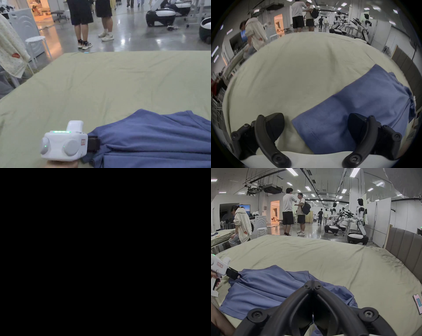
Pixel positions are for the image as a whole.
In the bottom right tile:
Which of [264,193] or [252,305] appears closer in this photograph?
[252,305]

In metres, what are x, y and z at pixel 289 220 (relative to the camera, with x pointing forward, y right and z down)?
(2.478, -0.917, -1.065)

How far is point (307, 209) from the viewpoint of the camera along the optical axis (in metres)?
2.76

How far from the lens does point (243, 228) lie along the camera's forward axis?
101.6 cm

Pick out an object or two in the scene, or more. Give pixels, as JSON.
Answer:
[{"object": "padded headboard", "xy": [419, 256]}, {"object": "pink phone", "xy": [418, 303]}]

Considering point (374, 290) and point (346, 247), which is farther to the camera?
point (346, 247)

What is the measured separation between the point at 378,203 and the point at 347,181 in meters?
5.03

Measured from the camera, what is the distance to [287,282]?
0.35 metres

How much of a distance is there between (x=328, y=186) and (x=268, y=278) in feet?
32.50

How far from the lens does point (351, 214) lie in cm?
213.6

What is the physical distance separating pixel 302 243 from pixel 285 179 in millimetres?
9547

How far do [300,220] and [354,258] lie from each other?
2.83 m

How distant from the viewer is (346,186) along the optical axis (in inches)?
215.34

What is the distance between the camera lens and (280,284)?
340 millimetres

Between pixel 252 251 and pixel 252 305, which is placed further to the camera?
pixel 252 251

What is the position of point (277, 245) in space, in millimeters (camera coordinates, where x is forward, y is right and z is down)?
(796, -414, -69)

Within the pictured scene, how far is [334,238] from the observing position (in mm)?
3190

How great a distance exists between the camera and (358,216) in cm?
217.5
